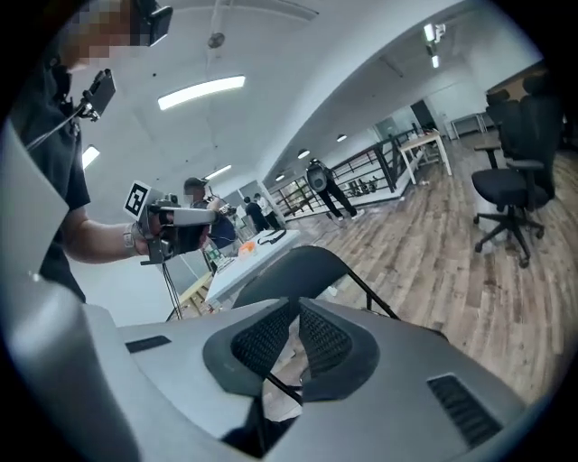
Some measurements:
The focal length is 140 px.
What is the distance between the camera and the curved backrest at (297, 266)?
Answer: 44.4 centimeters
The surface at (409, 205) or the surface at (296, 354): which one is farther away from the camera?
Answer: the surface at (409, 205)
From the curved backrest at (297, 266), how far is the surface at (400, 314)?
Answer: 81.1 centimeters
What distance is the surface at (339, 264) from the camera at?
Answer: 46.6 centimeters
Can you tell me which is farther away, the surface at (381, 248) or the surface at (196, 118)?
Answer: the surface at (196, 118)
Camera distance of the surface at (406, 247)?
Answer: 107.2 centimeters
